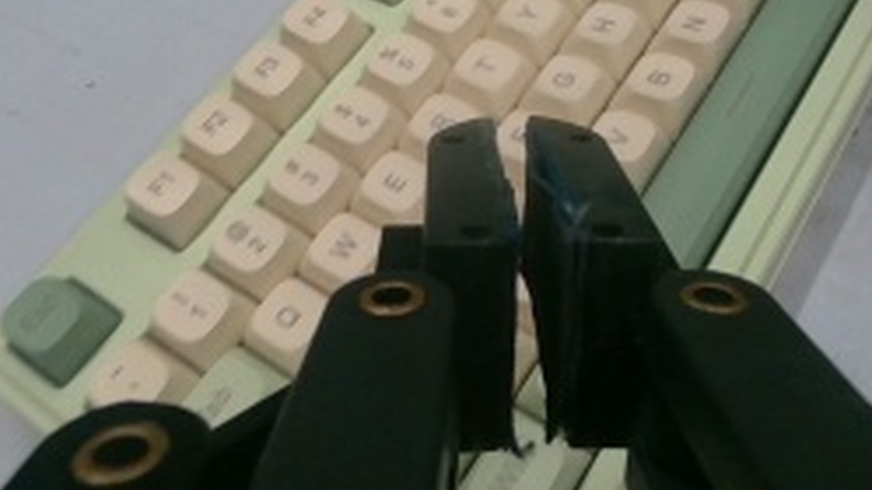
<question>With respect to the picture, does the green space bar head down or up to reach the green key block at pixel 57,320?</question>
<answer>Down</answer>
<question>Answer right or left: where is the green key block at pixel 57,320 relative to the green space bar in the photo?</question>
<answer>Left</answer>
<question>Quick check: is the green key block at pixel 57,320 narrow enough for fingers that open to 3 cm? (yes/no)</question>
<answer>Yes</answer>
